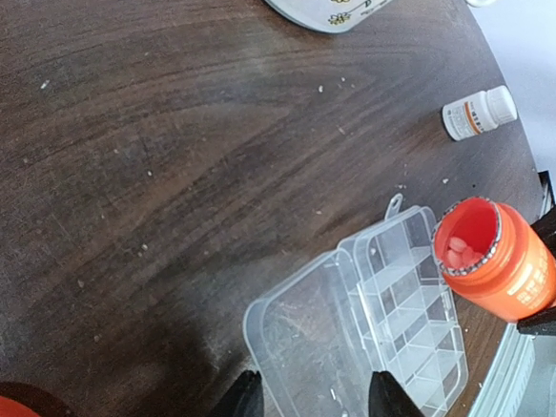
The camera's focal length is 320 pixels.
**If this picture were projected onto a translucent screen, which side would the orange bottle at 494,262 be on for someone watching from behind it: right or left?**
left

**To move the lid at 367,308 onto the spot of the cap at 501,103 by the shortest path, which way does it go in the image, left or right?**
right

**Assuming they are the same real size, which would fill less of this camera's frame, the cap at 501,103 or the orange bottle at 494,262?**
the cap

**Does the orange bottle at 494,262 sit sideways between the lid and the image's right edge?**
yes

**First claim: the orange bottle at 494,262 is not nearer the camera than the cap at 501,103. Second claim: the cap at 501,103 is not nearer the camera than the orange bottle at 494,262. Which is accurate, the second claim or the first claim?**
the second claim

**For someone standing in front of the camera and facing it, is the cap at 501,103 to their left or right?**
left

